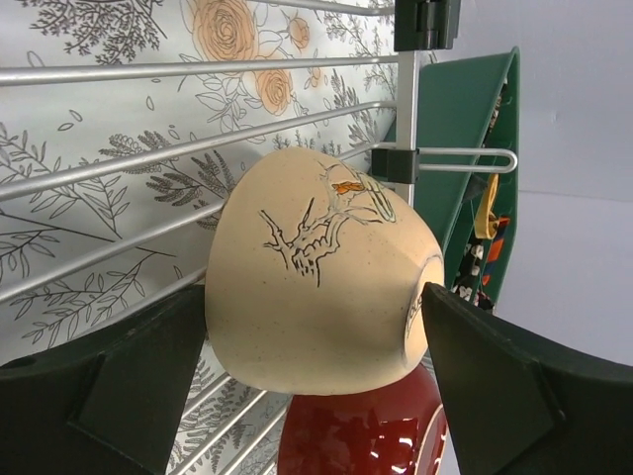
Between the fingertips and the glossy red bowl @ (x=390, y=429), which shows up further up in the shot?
the fingertips
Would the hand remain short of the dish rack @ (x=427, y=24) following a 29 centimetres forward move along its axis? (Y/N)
N
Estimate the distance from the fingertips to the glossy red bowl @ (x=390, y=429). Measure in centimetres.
9.1 centimetres
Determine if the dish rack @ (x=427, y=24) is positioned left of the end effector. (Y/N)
N
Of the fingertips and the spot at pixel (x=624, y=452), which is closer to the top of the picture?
the fingertips
